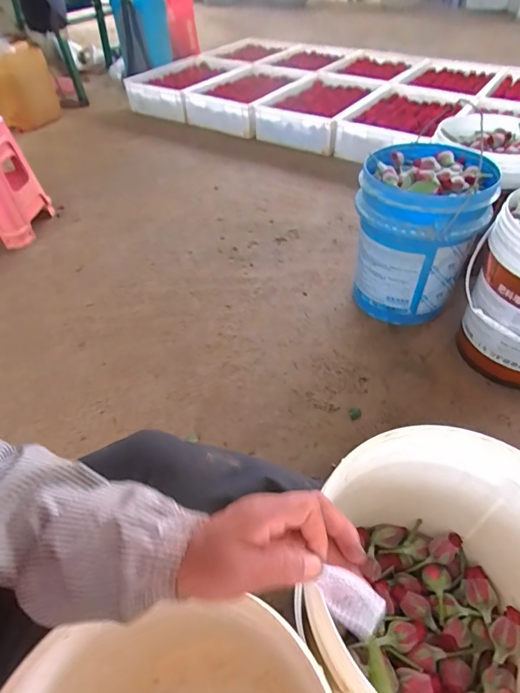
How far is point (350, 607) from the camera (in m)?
0.279
